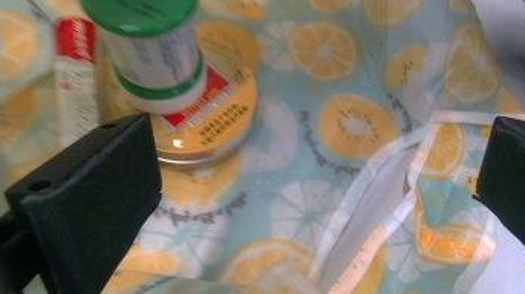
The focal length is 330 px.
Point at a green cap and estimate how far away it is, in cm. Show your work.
Position in the image: (138, 5)
Opposite edges: (81, 5), (196, 5)
Apparent size = 196 - 81 = 115 px
Real size: about 3.8 cm
Depth = focal length * real size / apparent size = 330 * 3.8 / 115 = 10.9 cm
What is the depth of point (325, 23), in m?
0.231
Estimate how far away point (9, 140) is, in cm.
16.0
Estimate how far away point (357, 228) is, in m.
0.176
